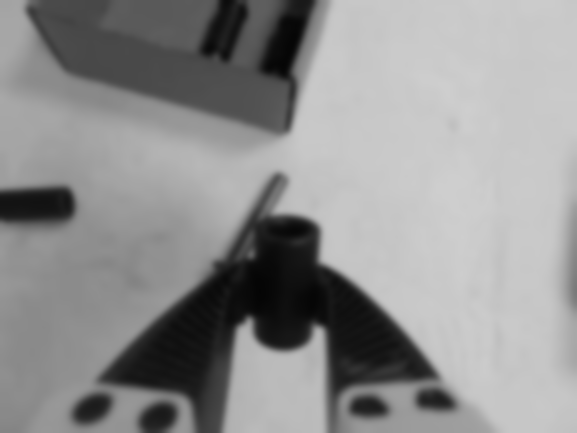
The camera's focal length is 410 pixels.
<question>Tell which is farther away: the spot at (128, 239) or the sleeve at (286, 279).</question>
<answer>the spot at (128, 239)</answer>
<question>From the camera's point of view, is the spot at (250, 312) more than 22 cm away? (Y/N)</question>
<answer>N</answer>
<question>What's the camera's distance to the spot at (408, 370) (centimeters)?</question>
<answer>8.7 cm</answer>
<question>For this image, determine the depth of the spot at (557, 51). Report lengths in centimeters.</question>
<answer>30.3 cm</answer>
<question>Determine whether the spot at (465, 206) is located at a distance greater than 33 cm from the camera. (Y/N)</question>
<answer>N</answer>
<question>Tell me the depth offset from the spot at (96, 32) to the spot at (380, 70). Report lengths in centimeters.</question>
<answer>6.9 cm</answer>
